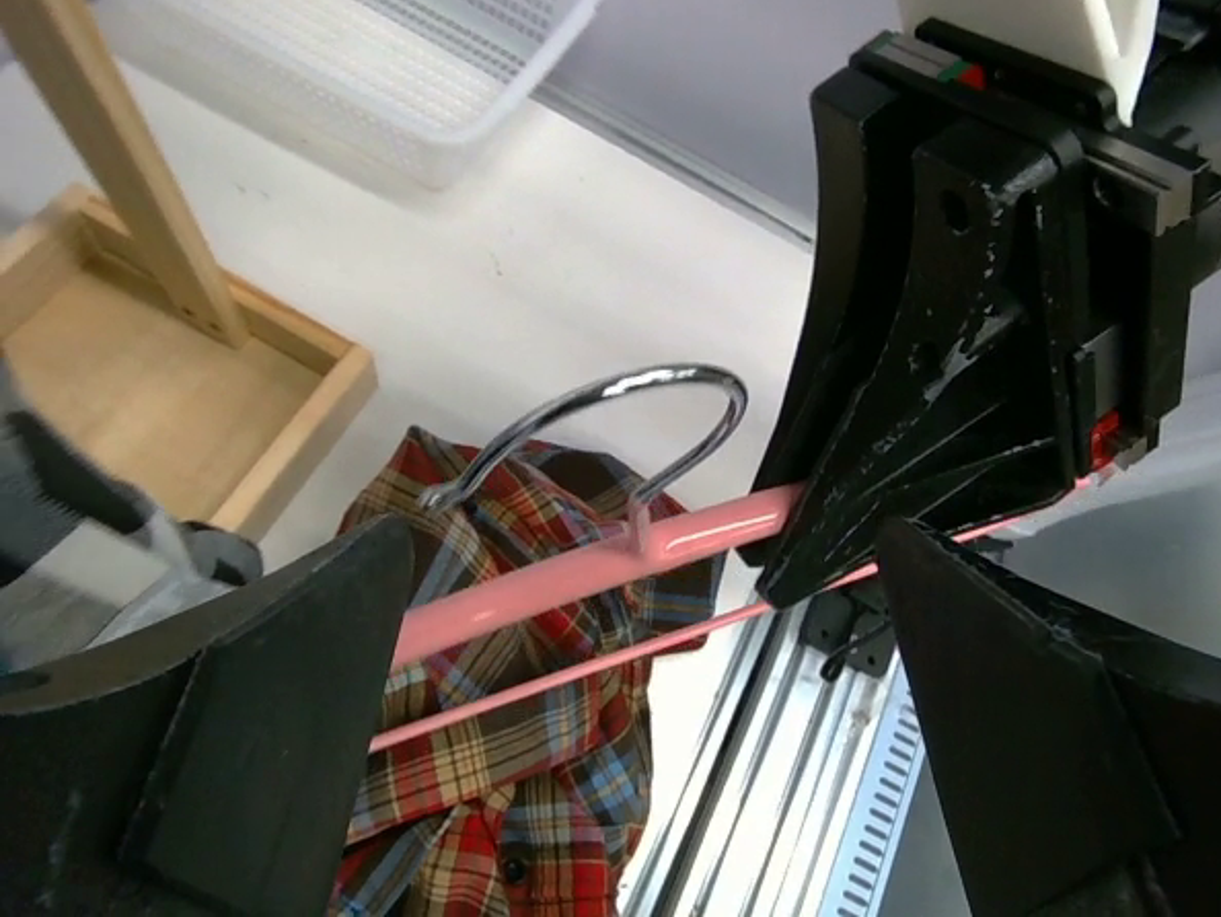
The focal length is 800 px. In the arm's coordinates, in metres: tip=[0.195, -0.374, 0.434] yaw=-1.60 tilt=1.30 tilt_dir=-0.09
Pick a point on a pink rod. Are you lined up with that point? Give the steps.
Pink rod: at (556, 589)
Spot straight below the gripper: (607, 588)
Error right in the image ≈ -0.011 m
Error up in the image ≈ -0.001 m
Image right, in the arm's axes = (cos(yaw), sin(yaw)) = (cos(-1.60), sin(-1.60)) = (-0.029, -1.000)
Image up, in the arm's axes = (-sin(yaw), cos(yaw)) = (1.000, -0.029)
Move = error right × image right + error up × image up = -0.011 × (-0.029, -1.000) + (-0.001) × (1.000, -0.029) = (-0.001, 0.011) m
Goal = tip + move = (0.195, -0.374) + (-0.001, 0.011) = (0.194, -0.363) m
Distance to move = √((-0.001)² + 0.011²) = 0.011 m
Lined up (within 0.02 m)? 0.011 < 0.02, so yes
